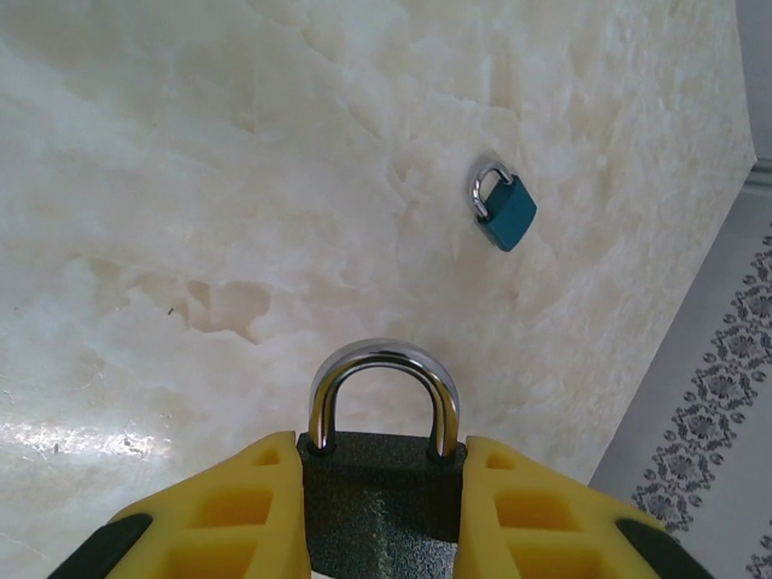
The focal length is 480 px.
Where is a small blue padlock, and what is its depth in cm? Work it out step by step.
Location: (504, 216)
Endpoints: (478, 223), (520, 181)
Size in pixels = sqrt((520 - 478)**2 + (223 - 181)**2) = 59 px
Physical size ~ 3.7 cm
Distance = focal length * physical size / size in pixels = 480 * 3.7 / 59 = 30.1 cm
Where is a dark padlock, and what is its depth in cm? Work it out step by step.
Location: (381, 491)
Endpoints: (302, 458), (465, 458)
Size in pixels = 465 - 302 = 163 px
Physical size ~ 2.9 cm
Distance = focal length * physical size / size in pixels = 480 * 2.9 / 163 = 8.5 cm
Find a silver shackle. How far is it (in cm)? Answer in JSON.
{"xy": [379, 352], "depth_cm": 7.9}
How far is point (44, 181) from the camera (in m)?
0.152
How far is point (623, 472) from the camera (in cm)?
65.8
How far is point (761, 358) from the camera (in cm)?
60.5
